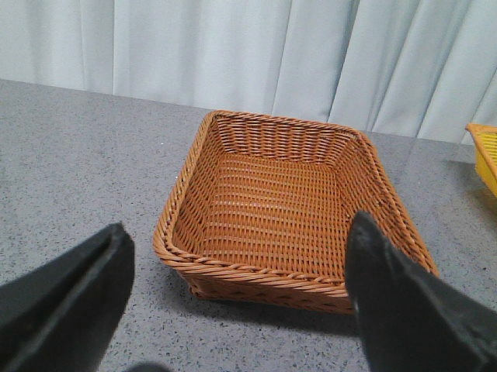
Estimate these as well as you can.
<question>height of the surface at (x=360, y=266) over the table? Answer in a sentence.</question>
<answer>Its height is 8.3 inches.</answer>
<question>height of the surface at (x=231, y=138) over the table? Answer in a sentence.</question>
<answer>It's 1.3 inches up.</answer>
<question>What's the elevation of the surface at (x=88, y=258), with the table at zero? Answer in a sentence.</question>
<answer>It's 8.5 inches up.</answer>
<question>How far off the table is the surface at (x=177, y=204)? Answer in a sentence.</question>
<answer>Its height is 2.6 inches.</answer>
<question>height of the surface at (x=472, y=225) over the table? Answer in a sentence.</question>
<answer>Its height is 0.0 inches.</answer>
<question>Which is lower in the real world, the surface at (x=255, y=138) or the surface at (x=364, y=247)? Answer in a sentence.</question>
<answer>It's the surface at (x=255, y=138).</answer>
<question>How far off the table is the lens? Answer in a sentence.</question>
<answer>It's 11.0 inches up.</answer>
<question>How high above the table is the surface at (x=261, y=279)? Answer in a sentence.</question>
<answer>Its height is 2.6 inches.</answer>
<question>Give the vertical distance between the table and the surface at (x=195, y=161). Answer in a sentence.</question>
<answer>Its height is 2.5 inches.</answer>
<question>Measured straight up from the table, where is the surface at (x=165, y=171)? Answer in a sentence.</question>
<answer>Its height is 0.0 inches.</answer>
